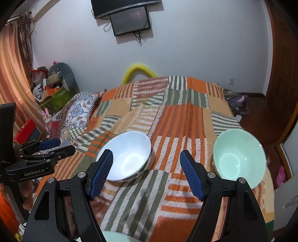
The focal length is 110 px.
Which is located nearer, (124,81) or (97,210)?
(97,210)

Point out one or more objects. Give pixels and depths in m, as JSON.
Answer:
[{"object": "striped bedspread", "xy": [173, 122], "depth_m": 0.363}, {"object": "yellow foam tube", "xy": [138, 68], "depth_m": 1.222}, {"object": "white bowl", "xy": [126, 155], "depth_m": 0.303}, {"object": "mint-green bowl", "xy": [239, 157], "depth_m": 0.202}]

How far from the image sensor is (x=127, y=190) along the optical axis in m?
0.214

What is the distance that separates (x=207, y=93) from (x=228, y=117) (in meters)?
0.166

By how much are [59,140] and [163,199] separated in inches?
9.97

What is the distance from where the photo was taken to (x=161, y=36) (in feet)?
3.180

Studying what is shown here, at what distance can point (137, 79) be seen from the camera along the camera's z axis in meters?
1.336

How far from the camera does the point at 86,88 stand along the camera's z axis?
1.446 meters

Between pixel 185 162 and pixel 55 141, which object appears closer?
pixel 185 162

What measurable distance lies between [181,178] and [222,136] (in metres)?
0.129

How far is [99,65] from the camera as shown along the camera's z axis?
123.0cm

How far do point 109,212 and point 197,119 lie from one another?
372 millimetres

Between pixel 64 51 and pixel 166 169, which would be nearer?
pixel 166 169

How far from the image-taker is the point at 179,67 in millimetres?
1201

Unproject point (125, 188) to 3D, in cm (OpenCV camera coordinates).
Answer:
(-4.4, 14.2, 22.2)

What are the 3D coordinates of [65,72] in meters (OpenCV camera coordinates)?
(-1.062, -0.682, 1.143)

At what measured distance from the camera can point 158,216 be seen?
16.4 centimetres

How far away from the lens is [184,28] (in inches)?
34.28
